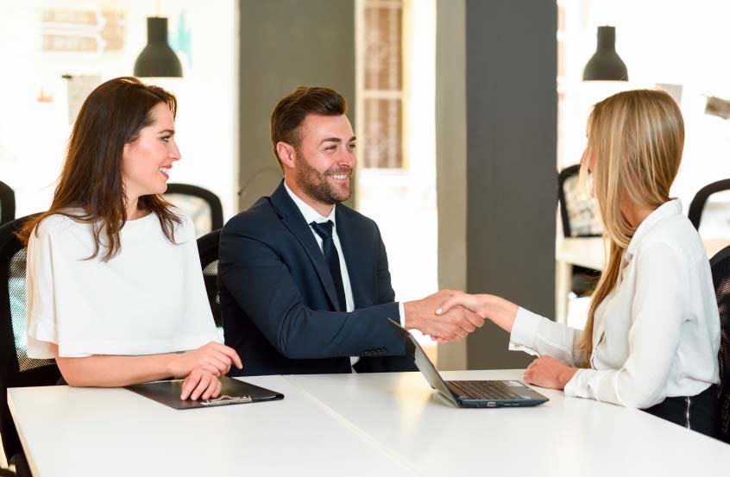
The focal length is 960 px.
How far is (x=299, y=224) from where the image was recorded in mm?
2604

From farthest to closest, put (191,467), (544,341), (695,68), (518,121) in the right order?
(695,68) → (518,121) → (544,341) → (191,467)

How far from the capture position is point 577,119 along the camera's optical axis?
25.4ft

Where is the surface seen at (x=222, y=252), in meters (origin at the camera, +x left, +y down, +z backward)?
(0.38, 0.04, -2.56)

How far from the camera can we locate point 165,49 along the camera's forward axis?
5297mm

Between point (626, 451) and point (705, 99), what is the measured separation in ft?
20.1

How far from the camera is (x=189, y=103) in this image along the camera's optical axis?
21.0 feet

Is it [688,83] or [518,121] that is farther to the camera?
[688,83]

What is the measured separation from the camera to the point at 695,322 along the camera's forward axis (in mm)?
1944

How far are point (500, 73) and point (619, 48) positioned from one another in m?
4.51

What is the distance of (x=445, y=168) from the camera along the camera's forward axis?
3.61m

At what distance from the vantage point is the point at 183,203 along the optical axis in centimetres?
400

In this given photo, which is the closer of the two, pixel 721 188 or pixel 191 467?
pixel 191 467

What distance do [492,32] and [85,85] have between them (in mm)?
3565

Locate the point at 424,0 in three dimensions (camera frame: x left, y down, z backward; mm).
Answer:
(-533, -2146, -8695)

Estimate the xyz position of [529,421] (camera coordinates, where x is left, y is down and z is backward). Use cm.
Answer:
(-30, 33, -176)

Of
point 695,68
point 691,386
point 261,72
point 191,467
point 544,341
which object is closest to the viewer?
point 191,467

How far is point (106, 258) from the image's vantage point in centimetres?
212

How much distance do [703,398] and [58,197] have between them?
1.46 meters

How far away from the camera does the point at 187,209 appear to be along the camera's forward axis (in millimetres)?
4000

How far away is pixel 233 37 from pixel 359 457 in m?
5.34

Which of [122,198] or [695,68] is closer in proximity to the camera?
[122,198]

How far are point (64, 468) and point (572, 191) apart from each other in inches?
175
